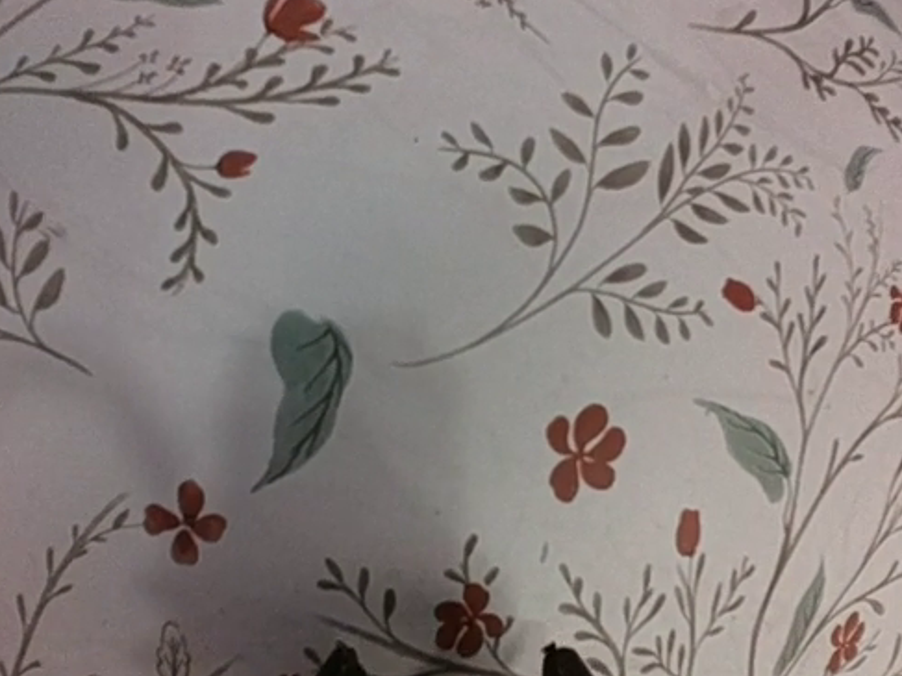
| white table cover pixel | (421, 252) |
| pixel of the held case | not in the image |
